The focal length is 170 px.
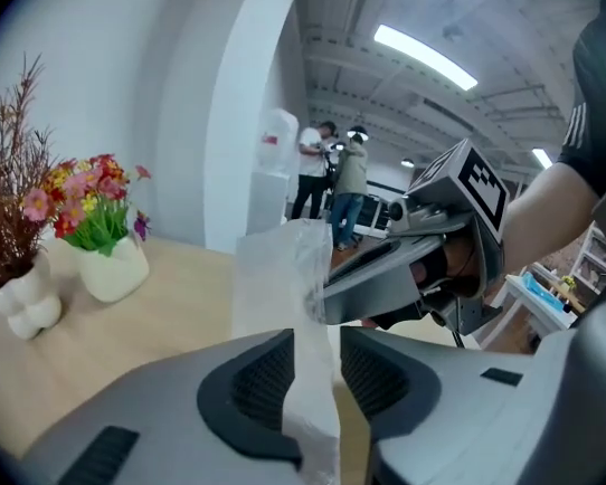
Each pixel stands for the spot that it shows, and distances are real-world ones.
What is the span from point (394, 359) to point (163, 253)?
0.389 metres

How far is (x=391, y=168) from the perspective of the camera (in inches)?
170.40

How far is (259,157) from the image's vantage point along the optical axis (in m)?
1.204

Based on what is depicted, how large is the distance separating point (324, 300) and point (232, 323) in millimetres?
150

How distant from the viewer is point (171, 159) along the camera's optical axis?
548 mm

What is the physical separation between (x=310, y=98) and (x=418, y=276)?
5.319 metres

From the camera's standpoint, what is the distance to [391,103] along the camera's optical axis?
304.1 cm

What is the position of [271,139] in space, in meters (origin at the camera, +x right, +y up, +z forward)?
(-0.245, 0.776, 1.146)

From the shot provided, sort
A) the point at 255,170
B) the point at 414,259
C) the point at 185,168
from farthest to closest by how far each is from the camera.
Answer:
the point at 255,170
the point at 185,168
the point at 414,259

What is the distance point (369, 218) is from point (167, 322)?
3.060 metres

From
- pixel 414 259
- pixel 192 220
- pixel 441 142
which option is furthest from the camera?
pixel 441 142

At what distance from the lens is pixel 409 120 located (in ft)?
11.063

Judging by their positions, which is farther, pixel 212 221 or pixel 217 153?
pixel 212 221

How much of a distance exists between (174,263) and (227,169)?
644 millimetres

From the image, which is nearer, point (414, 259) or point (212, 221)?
point (414, 259)

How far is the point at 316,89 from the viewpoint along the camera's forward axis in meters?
3.398

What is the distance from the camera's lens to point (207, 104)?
0.468 metres

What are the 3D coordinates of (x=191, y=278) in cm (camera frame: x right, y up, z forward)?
(-18.1, -5.8, 24.5)

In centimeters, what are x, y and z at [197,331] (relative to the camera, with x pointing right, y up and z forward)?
(-12.7, -10.6, 17.1)

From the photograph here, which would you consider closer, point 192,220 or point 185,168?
point 185,168

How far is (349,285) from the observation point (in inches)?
4.05

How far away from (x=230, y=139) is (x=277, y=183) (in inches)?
21.78

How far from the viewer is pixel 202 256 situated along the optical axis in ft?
0.998
